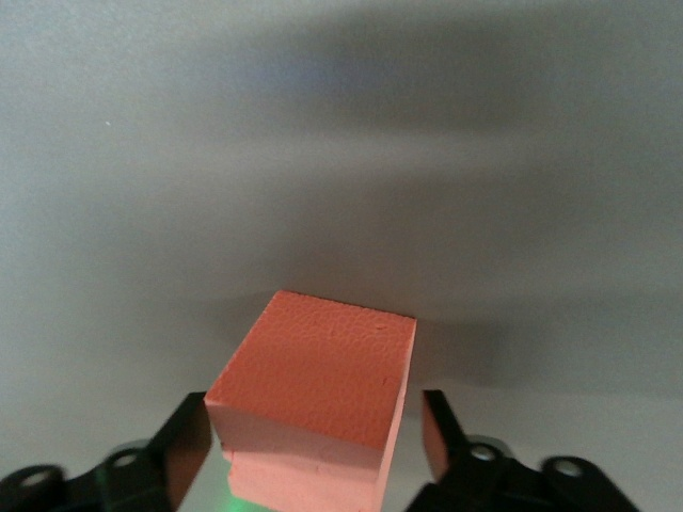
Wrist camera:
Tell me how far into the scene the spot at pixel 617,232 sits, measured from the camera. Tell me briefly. Somewhere near 126 mm.
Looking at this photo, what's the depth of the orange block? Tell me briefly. Around 125 mm.
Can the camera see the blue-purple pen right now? nope
